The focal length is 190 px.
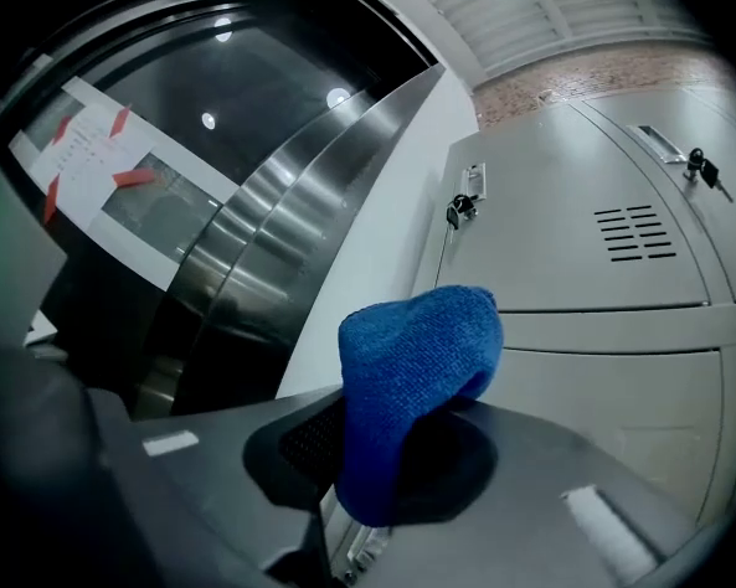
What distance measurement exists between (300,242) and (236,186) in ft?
0.982

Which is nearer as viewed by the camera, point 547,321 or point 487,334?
point 487,334

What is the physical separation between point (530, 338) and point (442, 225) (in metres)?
0.198

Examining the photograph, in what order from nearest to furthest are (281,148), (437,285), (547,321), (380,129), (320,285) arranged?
(547,321)
(320,285)
(437,285)
(380,129)
(281,148)

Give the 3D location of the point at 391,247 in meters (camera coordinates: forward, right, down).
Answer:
(0.281, 0.036, -0.072)

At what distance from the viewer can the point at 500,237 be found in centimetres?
17.5

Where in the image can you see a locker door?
(602, 228)

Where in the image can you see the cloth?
(408, 377)

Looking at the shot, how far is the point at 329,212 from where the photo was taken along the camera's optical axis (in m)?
0.185

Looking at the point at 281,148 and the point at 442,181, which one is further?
the point at 281,148

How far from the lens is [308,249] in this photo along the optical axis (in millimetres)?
169

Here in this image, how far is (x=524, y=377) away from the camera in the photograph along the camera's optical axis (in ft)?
0.343

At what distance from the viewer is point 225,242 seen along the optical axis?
0.961 feet

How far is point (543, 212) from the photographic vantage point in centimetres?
14.4

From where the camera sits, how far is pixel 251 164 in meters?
0.322

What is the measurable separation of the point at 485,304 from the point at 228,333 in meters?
0.166

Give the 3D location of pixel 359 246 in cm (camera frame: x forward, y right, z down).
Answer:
(24.3, -1.2, -6.3)

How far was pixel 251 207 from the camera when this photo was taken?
1.057 ft

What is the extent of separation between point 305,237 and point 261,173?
316 mm
